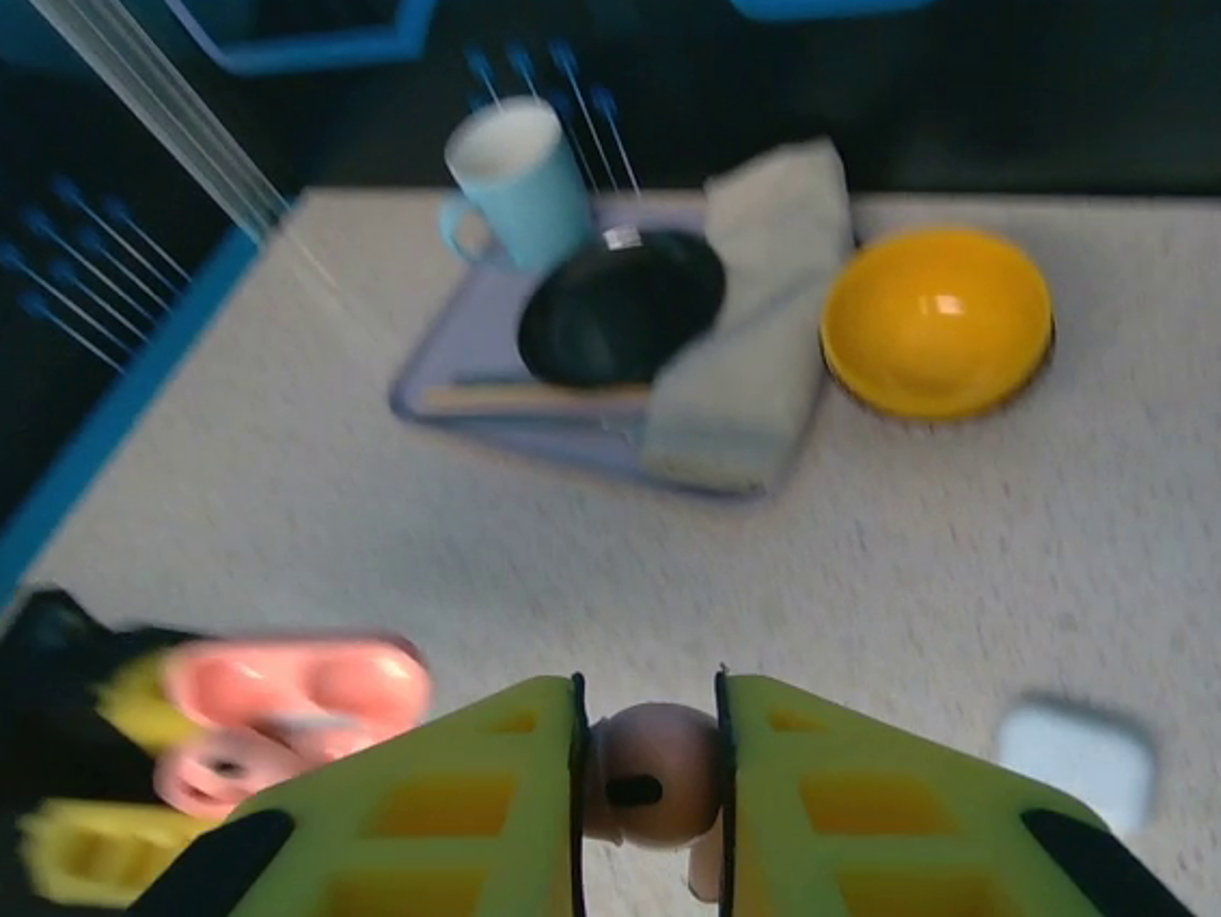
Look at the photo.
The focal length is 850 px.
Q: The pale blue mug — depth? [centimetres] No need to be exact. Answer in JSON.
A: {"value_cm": 61}
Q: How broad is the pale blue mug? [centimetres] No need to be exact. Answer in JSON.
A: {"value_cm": 9}
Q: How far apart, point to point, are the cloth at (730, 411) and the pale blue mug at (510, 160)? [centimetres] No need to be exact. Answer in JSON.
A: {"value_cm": 26}
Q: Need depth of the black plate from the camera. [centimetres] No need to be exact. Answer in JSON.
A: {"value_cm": 58}
